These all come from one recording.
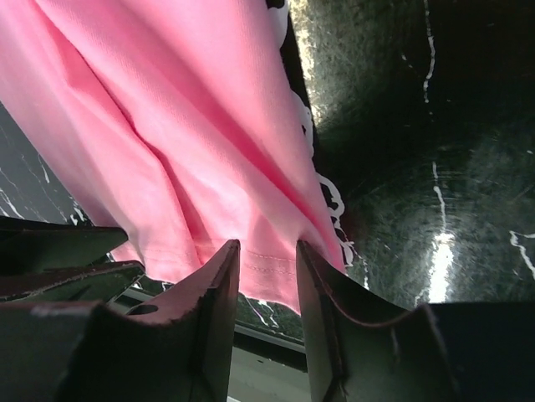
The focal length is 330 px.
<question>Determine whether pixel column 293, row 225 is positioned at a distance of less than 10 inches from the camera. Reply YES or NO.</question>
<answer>YES</answer>
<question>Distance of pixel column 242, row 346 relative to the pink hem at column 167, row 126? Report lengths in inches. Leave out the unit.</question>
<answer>8.4</answer>
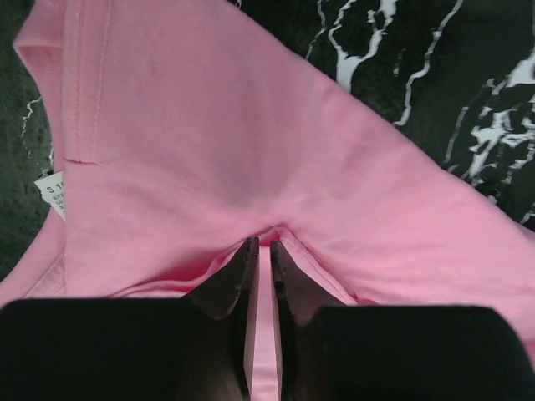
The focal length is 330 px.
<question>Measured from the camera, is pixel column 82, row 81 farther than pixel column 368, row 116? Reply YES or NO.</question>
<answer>NO</answer>
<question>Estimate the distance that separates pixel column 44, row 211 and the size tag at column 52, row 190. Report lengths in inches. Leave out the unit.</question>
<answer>0.6</answer>
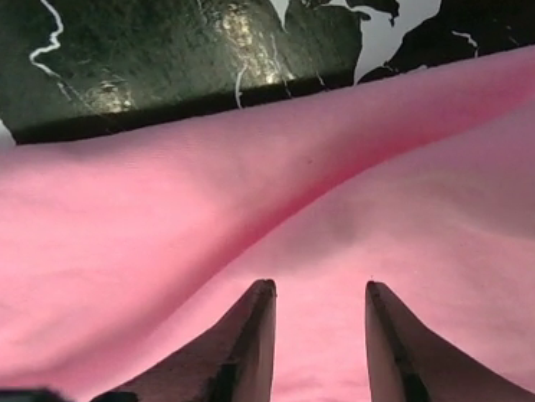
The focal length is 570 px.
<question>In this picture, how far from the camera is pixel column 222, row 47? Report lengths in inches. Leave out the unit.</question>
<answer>5.8</answer>
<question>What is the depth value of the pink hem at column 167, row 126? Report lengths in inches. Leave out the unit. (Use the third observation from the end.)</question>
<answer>5.7</answer>
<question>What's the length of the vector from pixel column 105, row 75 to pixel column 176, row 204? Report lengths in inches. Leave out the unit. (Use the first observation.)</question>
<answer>2.8</answer>
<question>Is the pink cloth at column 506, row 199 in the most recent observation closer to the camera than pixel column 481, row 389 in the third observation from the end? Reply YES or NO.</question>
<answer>NO</answer>
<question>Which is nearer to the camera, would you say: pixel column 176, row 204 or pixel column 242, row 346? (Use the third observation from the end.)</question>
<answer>pixel column 176, row 204</answer>
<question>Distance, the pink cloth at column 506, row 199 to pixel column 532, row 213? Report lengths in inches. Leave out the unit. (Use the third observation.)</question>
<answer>0.3</answer>
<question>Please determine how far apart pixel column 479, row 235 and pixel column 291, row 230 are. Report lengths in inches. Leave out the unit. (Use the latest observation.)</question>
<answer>2.1</answer>
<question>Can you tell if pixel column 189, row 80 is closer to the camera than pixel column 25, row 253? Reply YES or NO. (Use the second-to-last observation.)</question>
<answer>YES</answer>
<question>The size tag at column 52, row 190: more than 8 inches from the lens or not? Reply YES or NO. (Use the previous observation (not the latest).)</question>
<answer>NO</answer>
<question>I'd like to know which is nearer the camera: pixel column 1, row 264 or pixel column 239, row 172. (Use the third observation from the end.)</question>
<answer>pixel column 239, row 172</answer>
